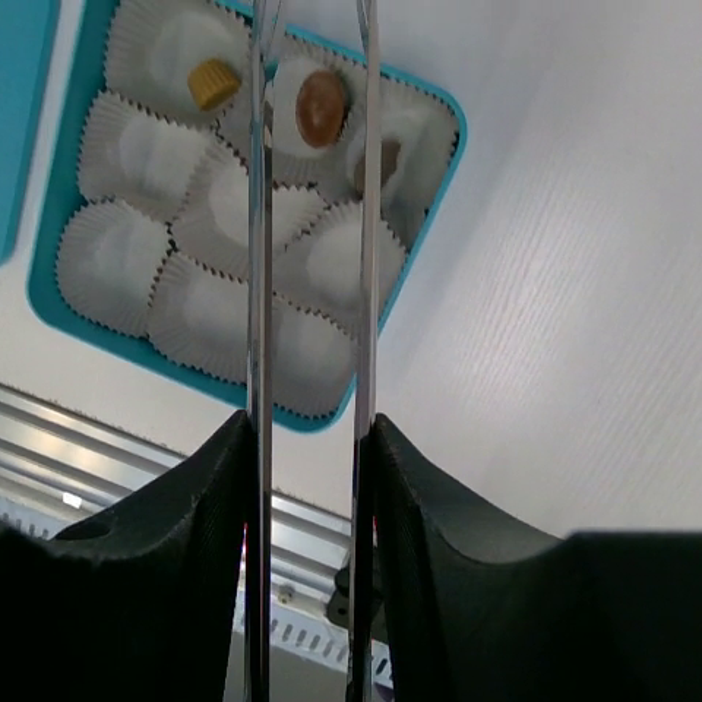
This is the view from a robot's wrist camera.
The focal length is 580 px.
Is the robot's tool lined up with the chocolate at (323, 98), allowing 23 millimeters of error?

Yes

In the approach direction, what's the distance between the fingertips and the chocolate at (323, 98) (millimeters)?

Looks like 198 millimeters.

